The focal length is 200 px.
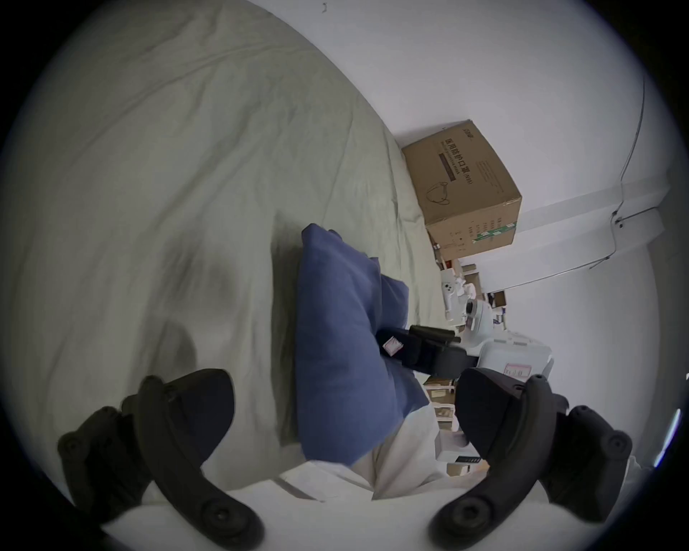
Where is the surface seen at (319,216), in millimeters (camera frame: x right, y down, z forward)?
(-30, -70, 231)

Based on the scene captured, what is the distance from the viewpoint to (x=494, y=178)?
70.9cm

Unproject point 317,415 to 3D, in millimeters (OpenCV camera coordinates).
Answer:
(-20, 102, 126)

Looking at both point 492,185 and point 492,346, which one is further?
point 492,185

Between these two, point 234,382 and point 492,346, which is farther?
point 492,346

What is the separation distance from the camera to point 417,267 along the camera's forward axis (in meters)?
0.547

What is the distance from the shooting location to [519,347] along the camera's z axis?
0.156 m

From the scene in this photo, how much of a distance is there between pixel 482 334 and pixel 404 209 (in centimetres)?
47.7

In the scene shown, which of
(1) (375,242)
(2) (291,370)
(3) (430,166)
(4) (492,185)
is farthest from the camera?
(3) (430,166)

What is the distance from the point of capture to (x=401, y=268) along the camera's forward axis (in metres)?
0.421

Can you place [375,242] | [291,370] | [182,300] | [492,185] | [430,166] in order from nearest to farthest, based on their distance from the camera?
[182,300]
[291,370]
[375,242]
[492,185]
[430,166]

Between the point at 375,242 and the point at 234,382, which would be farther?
the point at 375,242

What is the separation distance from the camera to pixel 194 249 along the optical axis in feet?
0.362

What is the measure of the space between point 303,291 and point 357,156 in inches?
14.13

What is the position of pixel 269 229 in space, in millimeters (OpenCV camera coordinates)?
(-66, -42, 169)

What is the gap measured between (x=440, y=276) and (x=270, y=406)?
943 millimetres

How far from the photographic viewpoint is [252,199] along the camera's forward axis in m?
0.159

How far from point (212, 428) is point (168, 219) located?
0.123m

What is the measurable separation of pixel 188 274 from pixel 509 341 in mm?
293

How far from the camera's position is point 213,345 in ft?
0.351

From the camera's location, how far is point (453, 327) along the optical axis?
934 millimetres

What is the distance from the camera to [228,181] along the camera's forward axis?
0.140m

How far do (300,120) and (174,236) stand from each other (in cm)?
26.2
